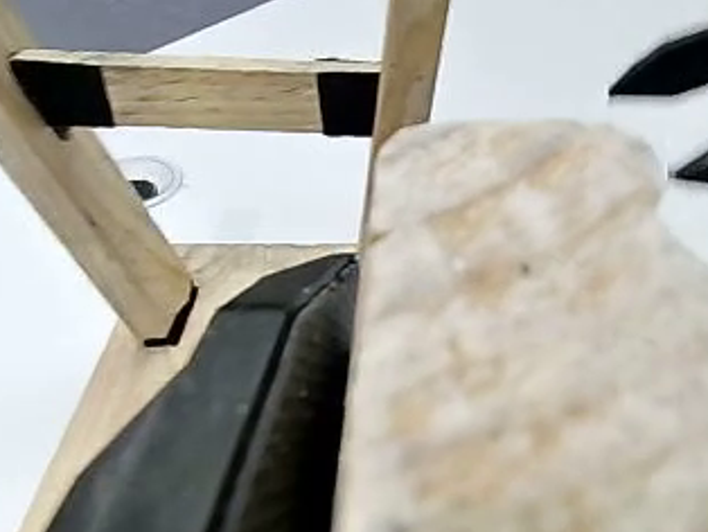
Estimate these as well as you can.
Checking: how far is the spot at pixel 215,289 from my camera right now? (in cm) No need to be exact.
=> 35 cm from the camera.
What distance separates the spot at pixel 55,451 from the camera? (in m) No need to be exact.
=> Maybe 0.30 m.
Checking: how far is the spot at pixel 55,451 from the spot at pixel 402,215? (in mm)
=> Estimated: 273 mm.
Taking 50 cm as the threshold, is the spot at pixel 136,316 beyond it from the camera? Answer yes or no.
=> No
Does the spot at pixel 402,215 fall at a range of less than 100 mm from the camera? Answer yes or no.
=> Yes
